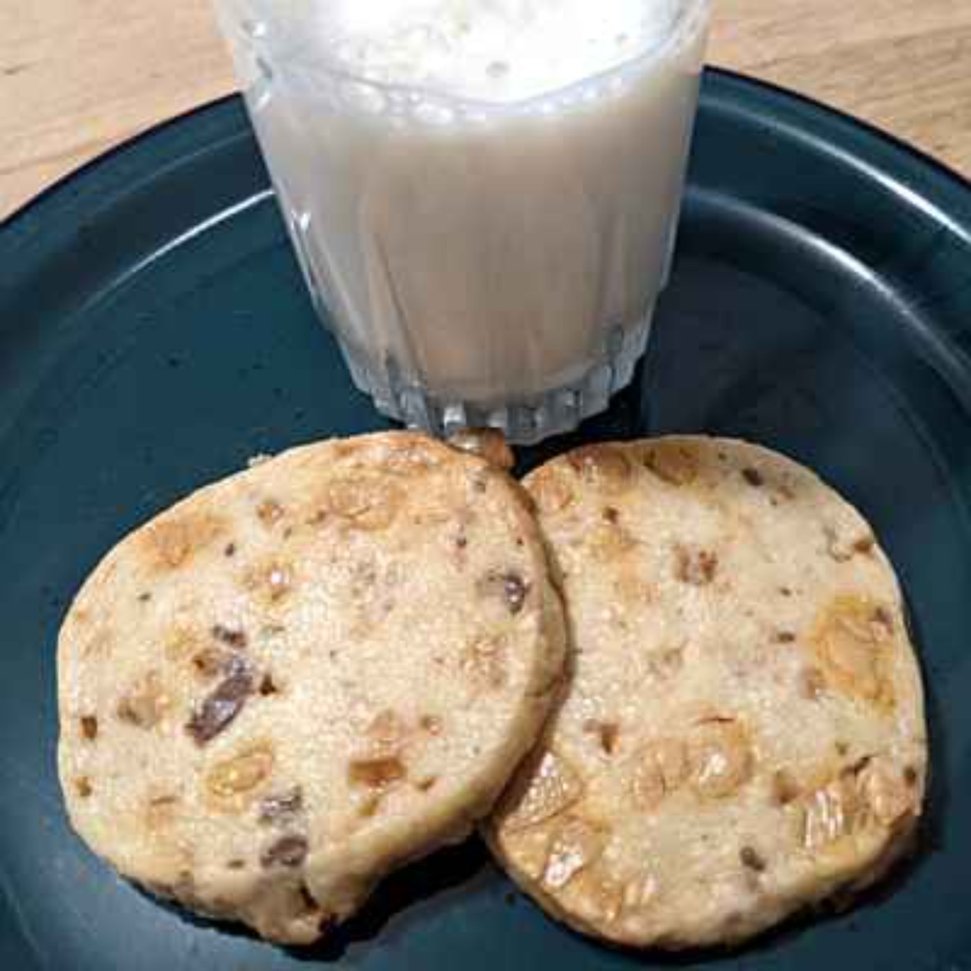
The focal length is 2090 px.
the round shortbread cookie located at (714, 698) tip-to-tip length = 62 mm
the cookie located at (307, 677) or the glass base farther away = the glass base
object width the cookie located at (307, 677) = 70 mm
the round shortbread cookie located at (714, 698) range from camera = 260 mm
